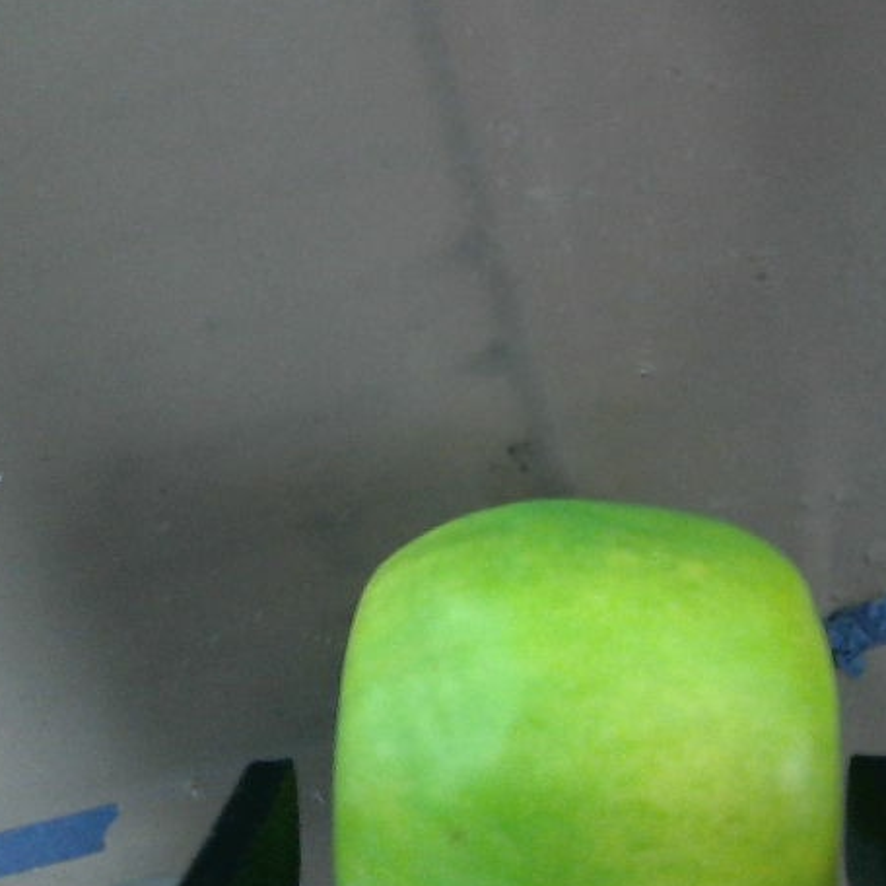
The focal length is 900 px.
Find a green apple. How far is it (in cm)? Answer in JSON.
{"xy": [589, 710], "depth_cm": 10.5}
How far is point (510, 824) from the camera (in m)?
0.103
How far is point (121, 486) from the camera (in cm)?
16.8
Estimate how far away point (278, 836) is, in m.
0.134
